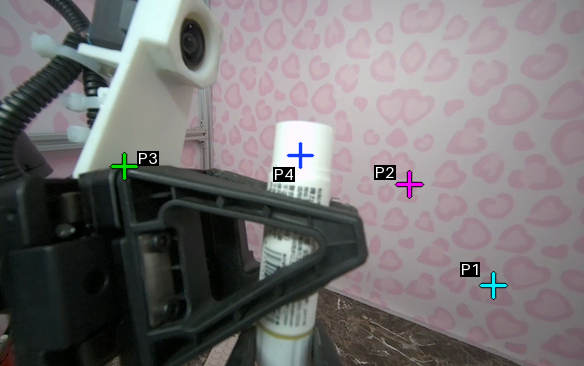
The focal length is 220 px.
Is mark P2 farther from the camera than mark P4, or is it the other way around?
Mark P2.

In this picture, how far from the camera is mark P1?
About 21.2 inches.

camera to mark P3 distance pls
About 2.8 inches.

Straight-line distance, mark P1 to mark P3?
About 29.0 inches.

